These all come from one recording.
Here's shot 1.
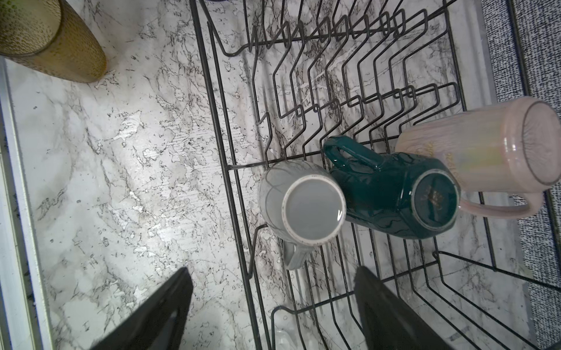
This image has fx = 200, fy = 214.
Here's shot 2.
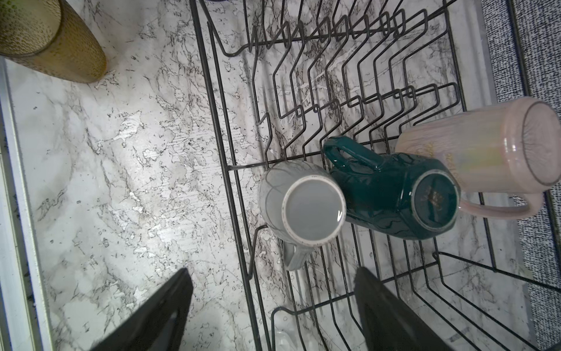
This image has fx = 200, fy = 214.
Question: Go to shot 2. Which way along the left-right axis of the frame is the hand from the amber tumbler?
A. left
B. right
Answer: B.

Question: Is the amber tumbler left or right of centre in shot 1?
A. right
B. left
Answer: B.

